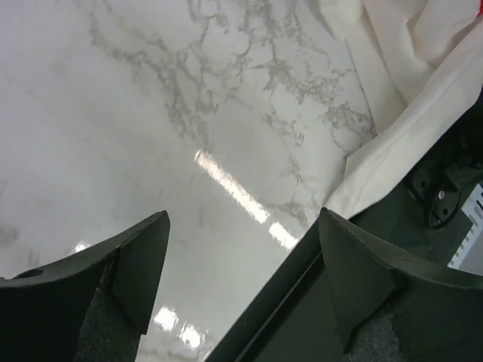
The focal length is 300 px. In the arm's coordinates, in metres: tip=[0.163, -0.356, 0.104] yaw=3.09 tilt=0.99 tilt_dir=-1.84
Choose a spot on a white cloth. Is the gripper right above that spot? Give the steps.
White cloth: pixel (441, 79)
Going straight down, the gripper lands at: (209, 214)
Gap right in the picture ≈ 0.184 m
Gap up in the picture ≈ 0.110 m
Picture right, in the arm's axes = (cos(yaw), sin(yaw)) = (cos(3.09), sin(3.09)) = (-0.999, 0.052)
Picture up, in the arm's axes = (-sin(yaw), cos(yaw)) = (-0.052, -0.999)
Move = gap right × picture right + gap up × picture up = 0.184 × (-0.999, 0.052) + 0.110 × (-0.052, -0.999) = (-0.190, -0.100) m
Target = tip + move = (0.163, -0.356) + (-0.190, -0.100) = (-0.027, -0.456) m
Length of the move = √((-0.190)² + (-0.100)²) = 0.215 m
Lined up (within 0.02 m)? 0.215 ≥ 0.02, so no
